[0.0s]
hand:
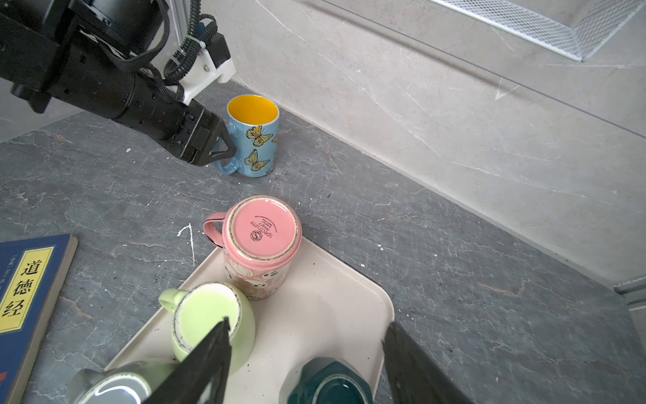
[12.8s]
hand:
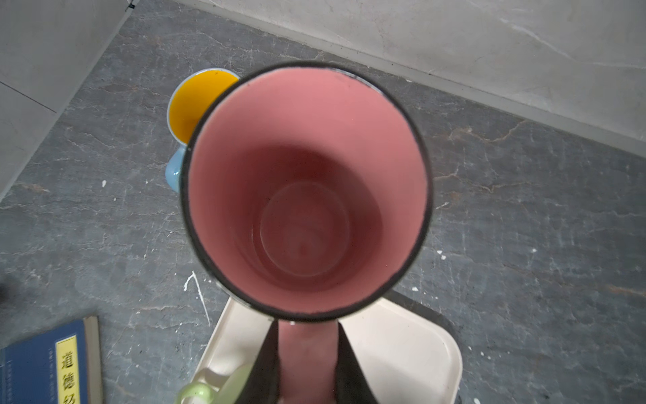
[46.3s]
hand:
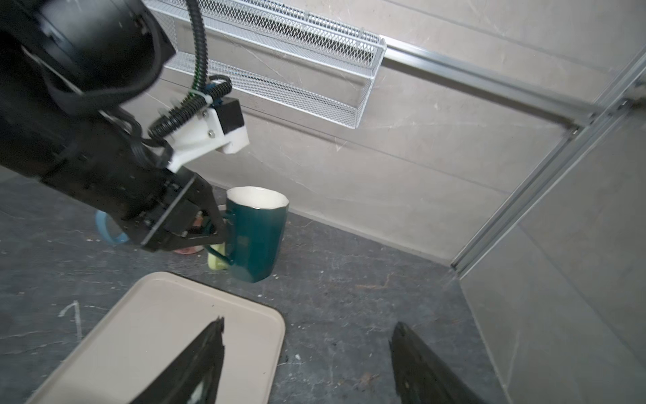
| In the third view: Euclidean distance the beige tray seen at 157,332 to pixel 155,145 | 30.9 cm. |
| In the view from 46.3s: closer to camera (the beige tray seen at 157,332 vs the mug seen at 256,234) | The mug. |
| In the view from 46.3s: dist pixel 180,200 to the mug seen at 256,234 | 11.4 cm. |
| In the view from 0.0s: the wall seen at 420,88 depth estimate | 45.0 cm. |
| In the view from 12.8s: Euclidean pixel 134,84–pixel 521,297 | 63.3 cm. |
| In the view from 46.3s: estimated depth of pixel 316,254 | 55.8 cm. |
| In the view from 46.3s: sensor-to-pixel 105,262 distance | 41.5 cm. |
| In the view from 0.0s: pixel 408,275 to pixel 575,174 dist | 35.7 cm. |
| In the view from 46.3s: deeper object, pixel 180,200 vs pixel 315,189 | Pixel 315,189. |
